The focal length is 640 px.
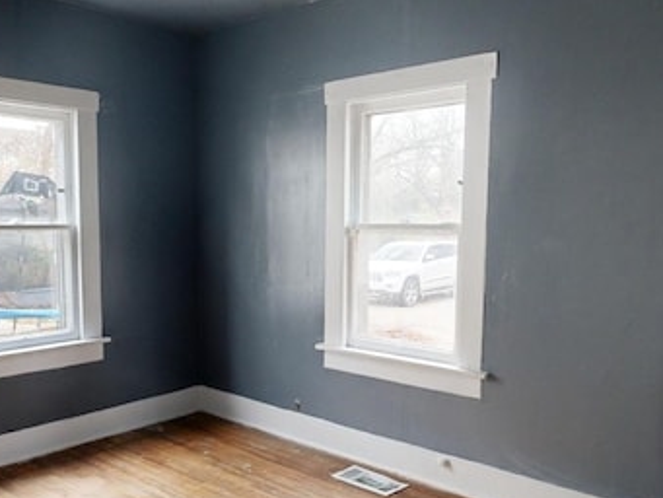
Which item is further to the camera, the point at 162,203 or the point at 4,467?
the point at 162,203

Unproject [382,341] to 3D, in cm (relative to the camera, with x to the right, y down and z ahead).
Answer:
(28, 54, 374)

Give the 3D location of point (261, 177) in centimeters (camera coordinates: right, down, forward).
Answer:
(-47, -46, 420)

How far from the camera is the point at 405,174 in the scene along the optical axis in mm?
3617

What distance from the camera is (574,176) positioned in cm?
302

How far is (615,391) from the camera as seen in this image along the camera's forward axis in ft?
9.58

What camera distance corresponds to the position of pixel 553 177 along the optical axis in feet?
10.1

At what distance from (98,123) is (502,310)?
264 cm

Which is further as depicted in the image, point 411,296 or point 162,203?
point 162,203

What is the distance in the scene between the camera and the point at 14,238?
140 inches

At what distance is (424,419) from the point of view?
3.48 metres

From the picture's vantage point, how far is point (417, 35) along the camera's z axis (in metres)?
3.46

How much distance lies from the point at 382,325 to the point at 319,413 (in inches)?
27.9

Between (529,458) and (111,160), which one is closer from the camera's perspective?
(529,458)

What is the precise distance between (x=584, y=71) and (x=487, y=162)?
1.82 ft

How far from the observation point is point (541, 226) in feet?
10.2

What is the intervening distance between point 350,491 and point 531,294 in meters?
1.35

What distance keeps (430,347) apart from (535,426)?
669 mm

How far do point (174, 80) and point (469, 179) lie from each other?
2259 mm

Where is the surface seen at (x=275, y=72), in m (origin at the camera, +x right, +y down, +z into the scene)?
(-0.37, -1.12, 4.10)

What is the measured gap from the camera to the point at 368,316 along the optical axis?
3.81 meters
